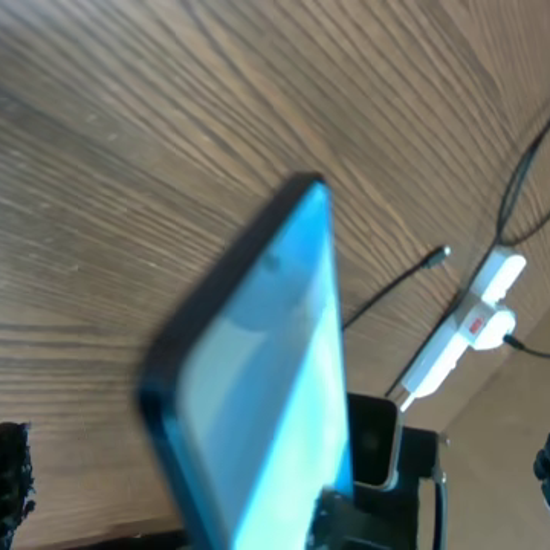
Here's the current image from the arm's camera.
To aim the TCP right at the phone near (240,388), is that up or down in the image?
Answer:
up
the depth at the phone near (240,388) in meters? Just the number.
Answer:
0.088
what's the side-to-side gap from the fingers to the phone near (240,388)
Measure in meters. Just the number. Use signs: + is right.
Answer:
-0.005
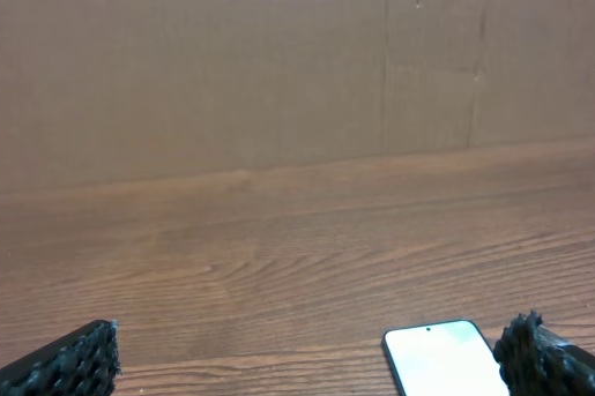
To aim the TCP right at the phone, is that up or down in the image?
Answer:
down
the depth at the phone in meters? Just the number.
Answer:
0.270
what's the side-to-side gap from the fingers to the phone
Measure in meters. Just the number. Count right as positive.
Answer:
0.106
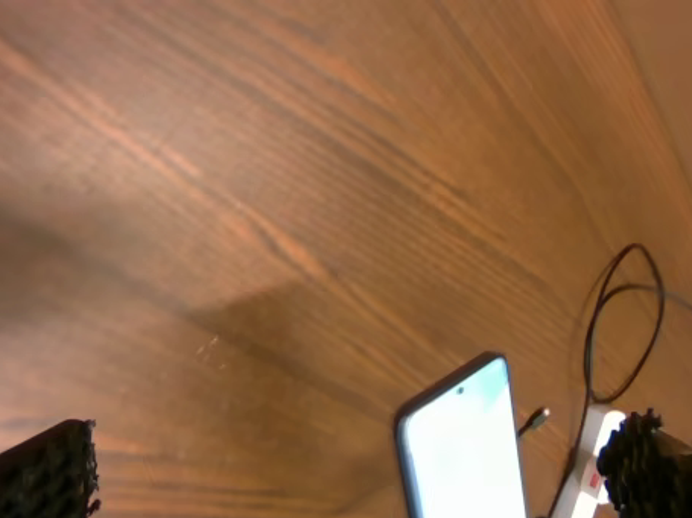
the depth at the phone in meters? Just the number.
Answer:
0.212
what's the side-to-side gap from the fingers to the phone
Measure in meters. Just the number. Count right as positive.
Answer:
0.050
